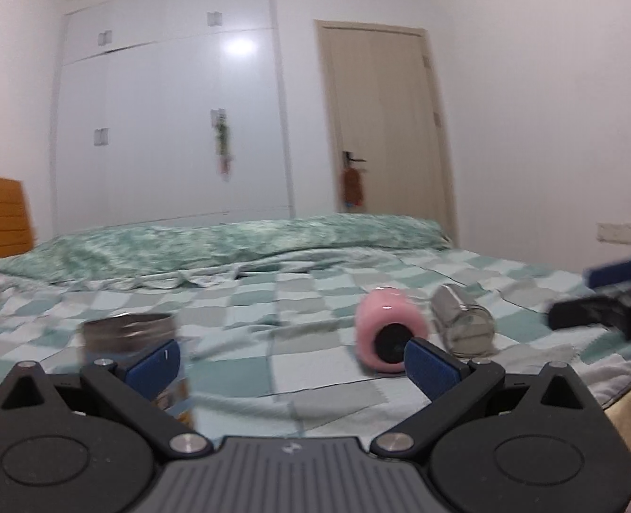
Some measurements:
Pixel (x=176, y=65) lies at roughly 212 centimeters from the camera.
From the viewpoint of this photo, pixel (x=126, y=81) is 206 centimeters away.
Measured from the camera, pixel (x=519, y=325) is 44 centimeters away.
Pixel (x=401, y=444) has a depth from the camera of 6 centimeters.
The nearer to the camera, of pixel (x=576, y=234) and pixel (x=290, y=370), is pixel (x=290, y=370).
